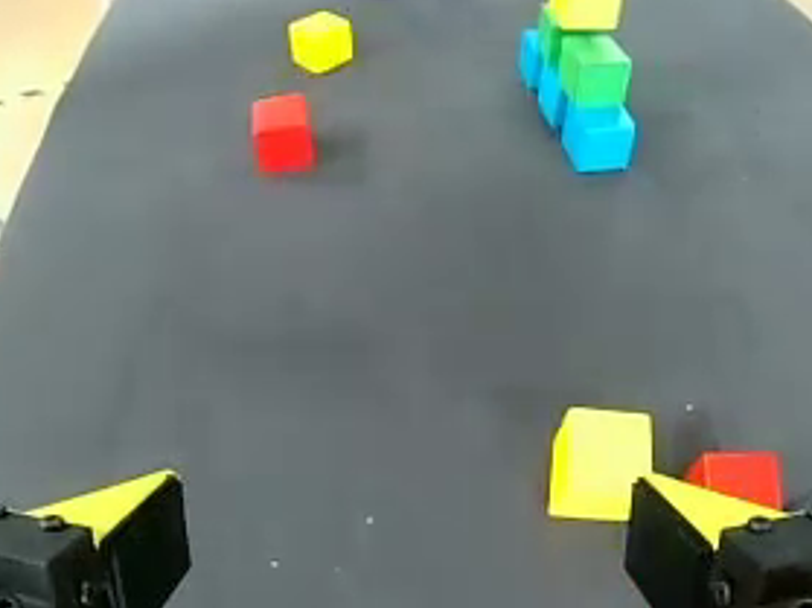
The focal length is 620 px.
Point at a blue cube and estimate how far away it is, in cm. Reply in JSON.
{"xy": [600, 135], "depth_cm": 31.3}
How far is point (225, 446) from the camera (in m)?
0.225
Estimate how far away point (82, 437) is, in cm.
22.3
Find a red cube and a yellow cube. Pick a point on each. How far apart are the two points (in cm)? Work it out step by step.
Red cube: at (277, 120), depth ≈ 31.3 cm
Yellow cube: at (600, 446), depth ≈ 19.3 cm
Gap in the image plane ≈ 19.4 cm
Depth gap = 31.3 − 19.3 = 12.0 cm
Straight-line distance = √(gap in the image plane² + depth gap²) = √(19.4² + 12.0²) = 22.8 cm
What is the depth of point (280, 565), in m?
0.194
